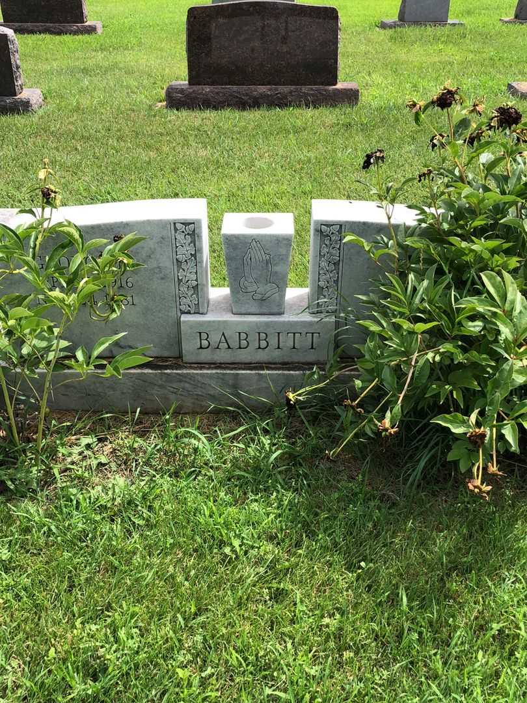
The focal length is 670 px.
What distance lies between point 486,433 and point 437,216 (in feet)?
2.98

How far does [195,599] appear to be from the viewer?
2.02m

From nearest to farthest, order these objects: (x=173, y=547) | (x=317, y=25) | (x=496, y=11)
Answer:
(x=173, y=547)
(x=317, y=25)
(x=496, y=11)

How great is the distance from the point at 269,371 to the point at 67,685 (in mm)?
1393

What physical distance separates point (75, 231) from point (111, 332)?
558mm

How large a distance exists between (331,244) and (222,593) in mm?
1361

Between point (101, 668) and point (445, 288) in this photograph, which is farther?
point (445, 288)

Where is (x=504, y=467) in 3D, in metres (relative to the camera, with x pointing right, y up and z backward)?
(0.88, -0.42, -2.46)

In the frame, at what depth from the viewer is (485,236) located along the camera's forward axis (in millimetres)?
2389

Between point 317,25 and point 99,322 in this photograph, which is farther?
point 317,25

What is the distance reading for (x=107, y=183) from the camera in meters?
4.77

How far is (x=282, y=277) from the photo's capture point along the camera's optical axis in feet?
8.89

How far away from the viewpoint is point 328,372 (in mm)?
2600

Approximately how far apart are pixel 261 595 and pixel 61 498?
2.60 ft

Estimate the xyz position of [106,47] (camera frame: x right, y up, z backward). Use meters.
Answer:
(-2.19, 4.24, -9.41)

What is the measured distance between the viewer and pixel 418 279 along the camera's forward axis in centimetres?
238

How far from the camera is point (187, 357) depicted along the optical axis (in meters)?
2.83

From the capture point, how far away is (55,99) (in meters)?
6.75

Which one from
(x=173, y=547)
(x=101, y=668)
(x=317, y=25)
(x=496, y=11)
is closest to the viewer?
(x=101, y=668)

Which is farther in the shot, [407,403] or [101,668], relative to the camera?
[407,403]

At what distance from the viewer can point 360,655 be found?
188 centimetres

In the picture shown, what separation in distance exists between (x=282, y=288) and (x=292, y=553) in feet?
3.52

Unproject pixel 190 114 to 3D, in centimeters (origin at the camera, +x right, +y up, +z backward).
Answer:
(-68, 223, -635)
